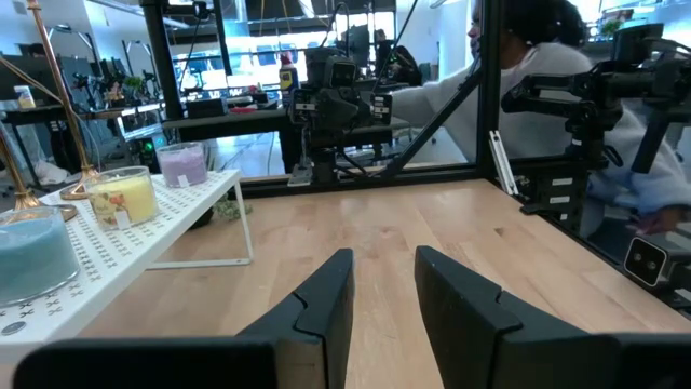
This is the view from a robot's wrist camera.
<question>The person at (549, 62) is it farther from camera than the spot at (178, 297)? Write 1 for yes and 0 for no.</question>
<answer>1</answer>
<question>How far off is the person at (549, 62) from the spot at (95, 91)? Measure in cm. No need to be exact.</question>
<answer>490 cm</answer>
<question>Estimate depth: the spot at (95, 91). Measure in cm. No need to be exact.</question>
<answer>411 cm</answer>
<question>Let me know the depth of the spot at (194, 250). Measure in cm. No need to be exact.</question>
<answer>56 cm</answer>
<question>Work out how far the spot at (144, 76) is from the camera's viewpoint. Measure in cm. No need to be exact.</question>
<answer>453 cm</answer>
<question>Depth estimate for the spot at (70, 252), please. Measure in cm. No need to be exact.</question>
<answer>23 cm</answer>
